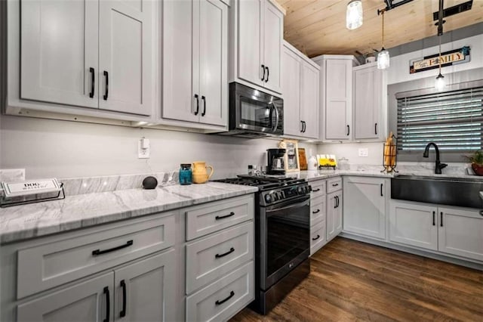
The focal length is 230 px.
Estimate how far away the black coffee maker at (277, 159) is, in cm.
276.8
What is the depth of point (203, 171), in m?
1.927
